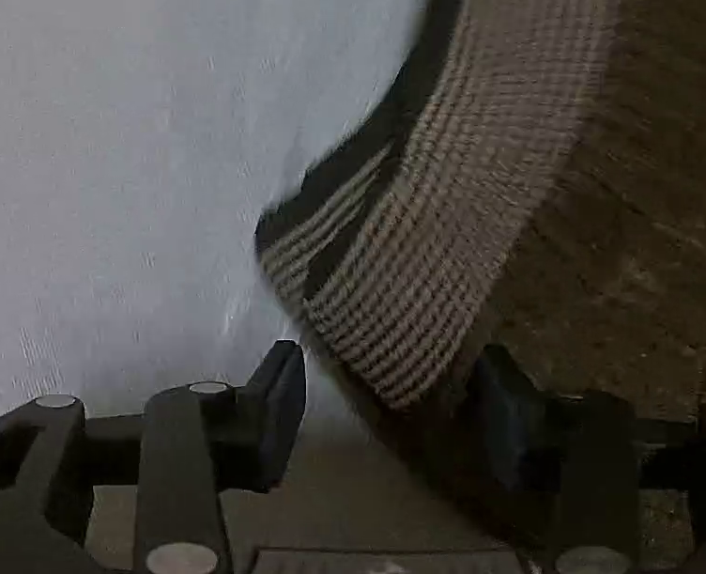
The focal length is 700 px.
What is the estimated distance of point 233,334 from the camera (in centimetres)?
20.3

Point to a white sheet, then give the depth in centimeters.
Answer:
(35,32), 21.5 centimeters

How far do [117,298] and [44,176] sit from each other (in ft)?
0.156

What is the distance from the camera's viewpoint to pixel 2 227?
20.7 centimetres

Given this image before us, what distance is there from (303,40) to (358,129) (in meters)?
0.036

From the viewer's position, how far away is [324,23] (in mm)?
214

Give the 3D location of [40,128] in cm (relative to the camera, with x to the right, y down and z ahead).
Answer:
(-10.4, -4.9, 21.1)

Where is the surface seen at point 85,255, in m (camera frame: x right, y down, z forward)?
(-0.082, -0.008, 0.206)

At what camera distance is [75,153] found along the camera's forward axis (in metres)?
0.210

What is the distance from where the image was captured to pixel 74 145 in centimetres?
21.0

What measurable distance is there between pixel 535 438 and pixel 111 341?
0.468ft

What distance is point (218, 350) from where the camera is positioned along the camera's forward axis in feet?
0.664

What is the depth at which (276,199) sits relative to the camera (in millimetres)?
208

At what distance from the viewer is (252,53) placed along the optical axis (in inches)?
8.39

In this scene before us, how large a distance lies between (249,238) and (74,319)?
6.0 cm
